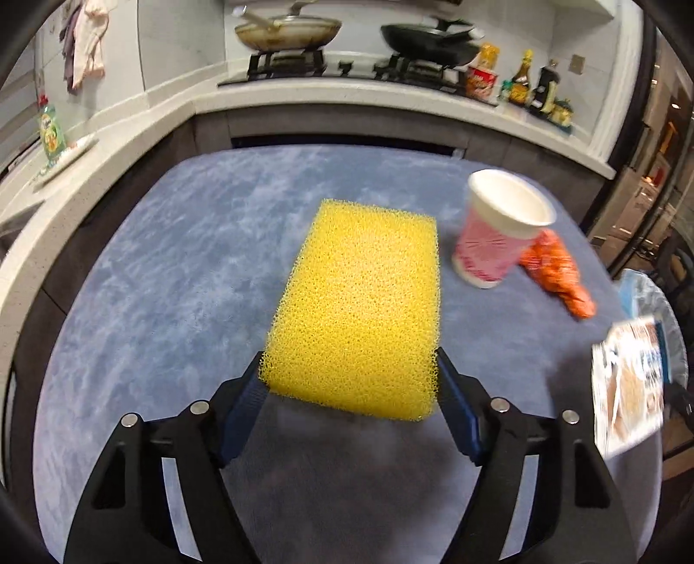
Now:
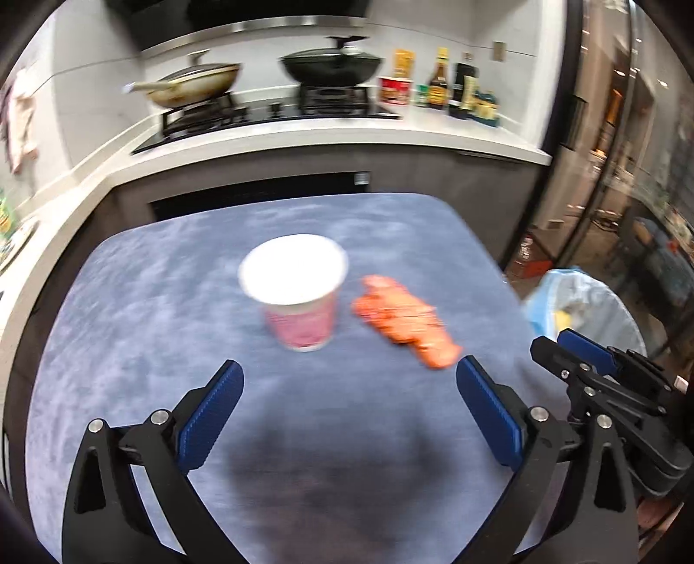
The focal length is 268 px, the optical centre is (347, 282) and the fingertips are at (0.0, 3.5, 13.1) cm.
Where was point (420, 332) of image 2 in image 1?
[575, 284]
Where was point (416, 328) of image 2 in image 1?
[574, 279]
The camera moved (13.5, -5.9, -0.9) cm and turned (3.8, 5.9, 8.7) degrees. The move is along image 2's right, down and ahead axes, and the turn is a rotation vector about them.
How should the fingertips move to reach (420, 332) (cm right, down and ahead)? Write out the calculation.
Same point in image 1: (575, 284)
Lens distortion: too large to triangulate
Estimated depth ≈ 21.9 cm
Right of the camera ≈ 6.2 cm
Down from the camera ≈ 4.3 cm
Offset = (right, down, depth) − fingertips = (6.2, 4.3, 21.9) − (0.0, 3.5, 13.1) = (6.2, 0.8, 8.8) cm
Between the fingers? no
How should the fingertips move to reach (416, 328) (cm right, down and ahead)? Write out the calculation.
Same point in image 1: (574, 279)
Lens distortion: too large to triangulate
Estimated depth ≈ 21.7 cm
Right of the camera ≈ 5.8 cm
Down from the camera ≈ 3.9 cm
Offset = (right, down, depth) − fingertips = (5.8, 3.9, 21.7) − (0.0, 3.5, 13.1) = (5.8, 0.4, 8.6) cm
Between the fingers? no
